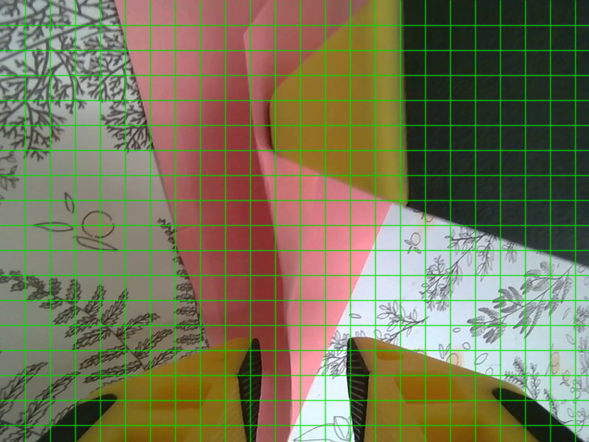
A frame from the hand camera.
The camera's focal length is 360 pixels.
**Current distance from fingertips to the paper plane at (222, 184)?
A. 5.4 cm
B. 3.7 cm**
A

